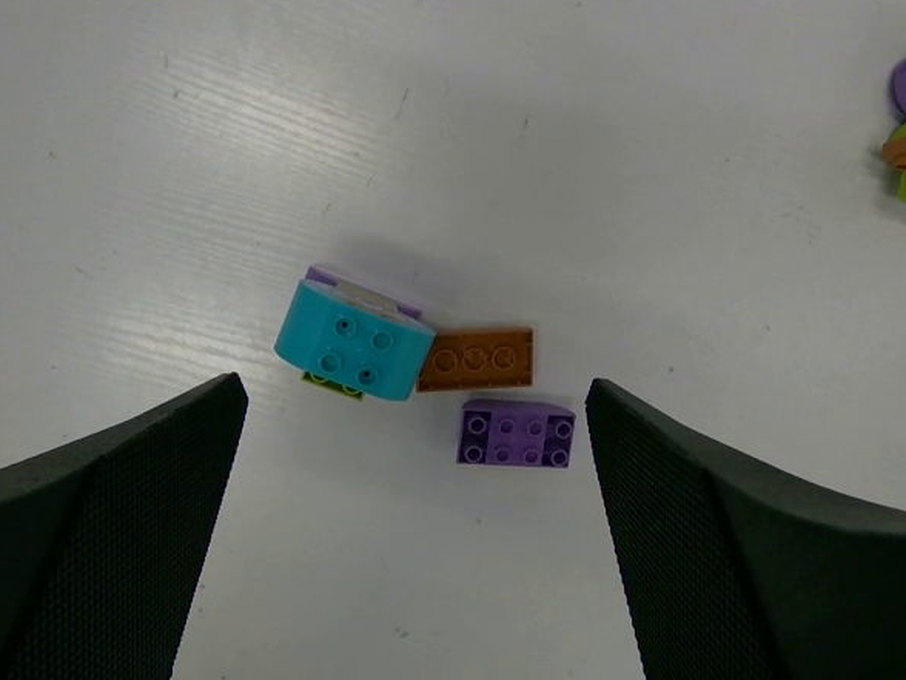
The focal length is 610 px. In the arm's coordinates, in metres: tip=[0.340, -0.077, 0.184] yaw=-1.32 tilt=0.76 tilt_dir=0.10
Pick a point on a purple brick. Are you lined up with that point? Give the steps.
Purple brick: pixel (503, 432)
Spot straight below the gripper: (390, 324)
Gap right in the image ≈ 0.063 m
Gap up in the image ≈ -0.068 m
Image right, in the arm's axes = (cos(yaw), sin(yaw)) = (cos(-1.32), sin(-1.32)) = (0.248, -0.969)
Image up, in the arm's axes = (-sin(yaw), cos(yaw)) = (0.969, 0.248)
Move = gap right · image right + gap up · image up = 0.063 · (0.248, -0.969) + (-0.068) · (0.969, 0.248) = (-0.050, -0.078) m
Goal = tip + move = (0.340, -0.077) + (-0.050, -0.078) = (0.290, -0.155) m
Length of the move = √((-0.050)² + (-0.078)²) = 0.093 m
Lined up (within 0.02 m)? 0.093 ≥ 0.02, so no
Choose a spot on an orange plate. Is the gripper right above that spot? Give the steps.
Orange plate: pixel (486, 356)
Spot straight below the gripper: (390, 324)
Gap right in the image ≈ 0.056 m
Gap up in the image ≈ -0.029 m
Image right, in the arm's axes = (cos(yaw), sin(yaw)) = (cos(-1.32), sin(-1.32)) = (0.248, -0.969)
Image up, in the arm's axes = (-sin(yaw), cos(yaw)) = (0.969, 0.248)
Move = gap right · image right + gap up · image up = 0.056 · (0.248, -0.969) + (-0.029) · (0.969, 0.248) = (-0.014, -0.061) m
Goal = tip + move = (0.340, -0.077) + (-0.014, -0.061) = (0.326, -0.138) m
Length of the move = √((-0.014)² + (-0.061)²) = 0.063 m
Lined up (within 0.02 m)? 0.063 ≥ 0.02, so no
